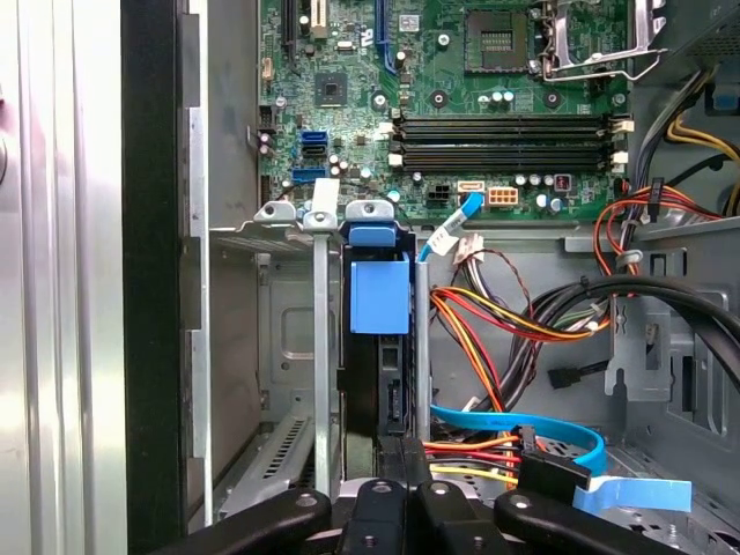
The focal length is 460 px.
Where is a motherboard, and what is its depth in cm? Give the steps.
Location: (497, 69)
Edges: (259, 111), (628, 111)
Apparent size = 628 - 259 = 369 px
Actual size: about 24.2 cm
Distance = focal length * actual size / apparent size = 460 * 24.2 / 369 = 30.2 cm
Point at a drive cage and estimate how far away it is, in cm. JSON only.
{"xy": [323, 359], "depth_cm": 16.8}
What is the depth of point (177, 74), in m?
0.15
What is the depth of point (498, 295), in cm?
31.2
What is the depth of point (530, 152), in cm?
29.3
